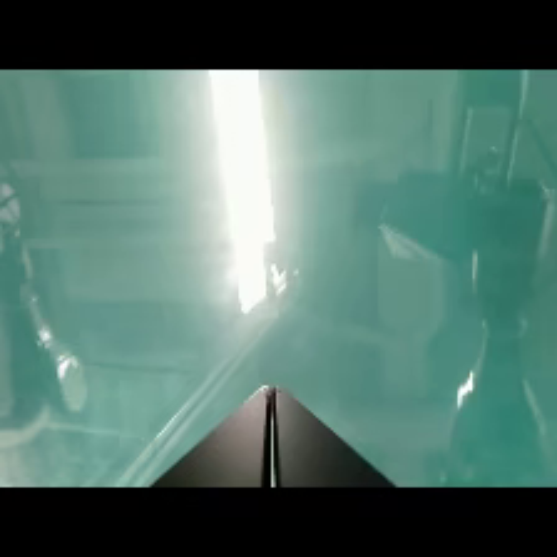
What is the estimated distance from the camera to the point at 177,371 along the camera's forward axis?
0.304 m

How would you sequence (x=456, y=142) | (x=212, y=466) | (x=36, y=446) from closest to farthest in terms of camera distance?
(x=212, y=466) → (x=456, y=142) → (x=36, y=446)

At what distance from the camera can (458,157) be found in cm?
22.6

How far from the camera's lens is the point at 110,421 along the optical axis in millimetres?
332

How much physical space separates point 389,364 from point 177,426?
12.3cm

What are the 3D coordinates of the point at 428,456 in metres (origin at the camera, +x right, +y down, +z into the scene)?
(0.091, 0.071, 0.278)

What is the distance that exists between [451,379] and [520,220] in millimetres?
76

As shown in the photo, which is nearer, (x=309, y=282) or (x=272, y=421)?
(x=272, y=421)

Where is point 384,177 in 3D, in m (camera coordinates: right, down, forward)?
(0.059, -0.055, 0.237)

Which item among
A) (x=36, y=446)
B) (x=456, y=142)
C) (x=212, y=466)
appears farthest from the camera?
(x=36, y=446)

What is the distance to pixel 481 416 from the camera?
0.263 meters

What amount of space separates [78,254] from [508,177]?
8.03 inches

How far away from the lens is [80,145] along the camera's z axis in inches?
10.71

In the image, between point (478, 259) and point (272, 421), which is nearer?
point (272, 421)

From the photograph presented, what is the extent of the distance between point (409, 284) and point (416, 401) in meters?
0.058

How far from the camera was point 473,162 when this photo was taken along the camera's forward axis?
22.5cm

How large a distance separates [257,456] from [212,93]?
171 millimetres

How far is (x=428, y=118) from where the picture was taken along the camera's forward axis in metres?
0.223

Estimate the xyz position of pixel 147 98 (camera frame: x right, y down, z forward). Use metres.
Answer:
(-0.042, -0.094, 0.253)

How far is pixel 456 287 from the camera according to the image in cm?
24.5

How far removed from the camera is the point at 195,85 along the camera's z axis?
9.66 inches

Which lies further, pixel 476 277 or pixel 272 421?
pixel 476 277

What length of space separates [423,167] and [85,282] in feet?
0.580
